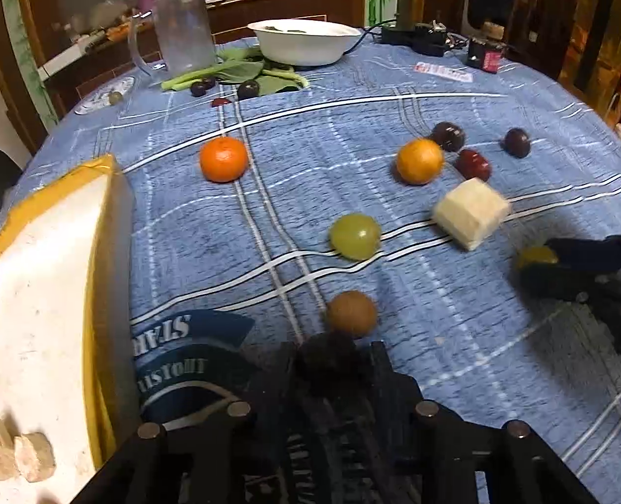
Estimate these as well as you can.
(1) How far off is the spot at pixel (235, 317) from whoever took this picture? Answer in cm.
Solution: 14.3 centimeters
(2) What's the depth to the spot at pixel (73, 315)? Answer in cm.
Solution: 14.9 centimeters
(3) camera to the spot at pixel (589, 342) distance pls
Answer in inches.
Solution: 4.4 inches
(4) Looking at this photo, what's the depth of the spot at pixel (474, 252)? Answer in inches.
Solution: 6.2 inches
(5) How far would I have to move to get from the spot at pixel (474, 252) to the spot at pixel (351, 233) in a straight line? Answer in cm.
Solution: 7.6 centimeters
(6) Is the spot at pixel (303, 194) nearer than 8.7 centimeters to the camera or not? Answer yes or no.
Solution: No
